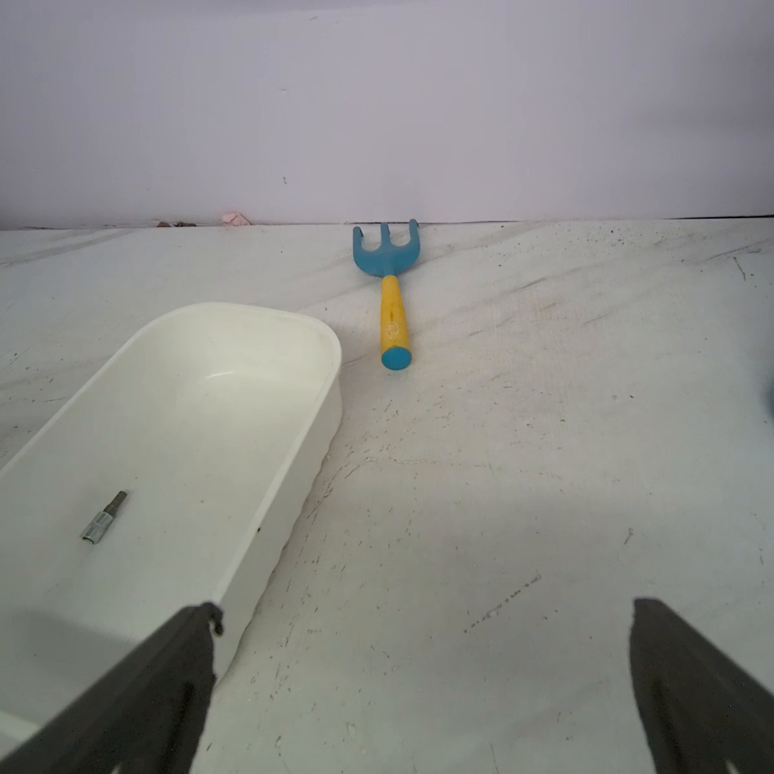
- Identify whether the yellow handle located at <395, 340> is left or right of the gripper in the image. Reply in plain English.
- To center on the yellow handle located at <395, 340>, the arm must translate left.
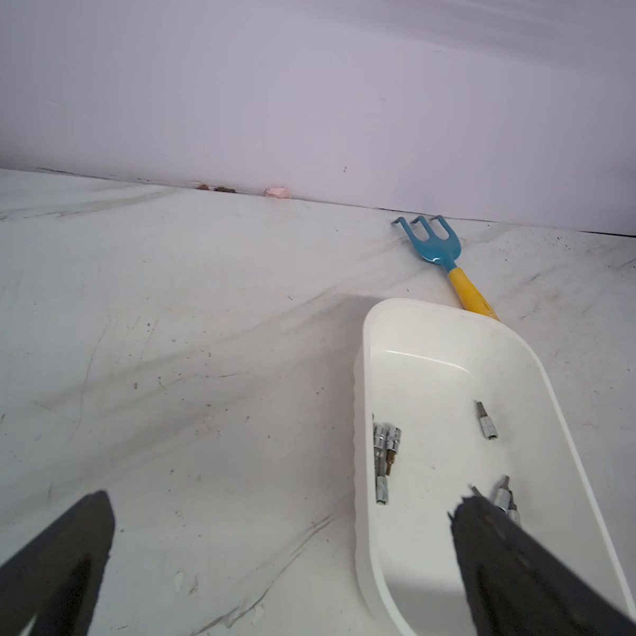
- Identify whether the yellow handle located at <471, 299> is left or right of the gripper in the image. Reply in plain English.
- To center on the yellow handle located at <471, 299>, the arm must translate right.
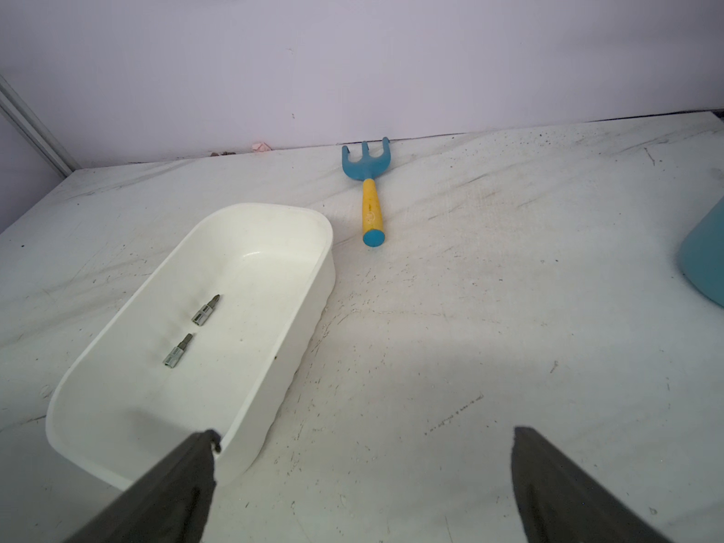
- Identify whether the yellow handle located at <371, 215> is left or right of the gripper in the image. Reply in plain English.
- To center on the yellow handle located at <371, 215>, the arm must translate right.
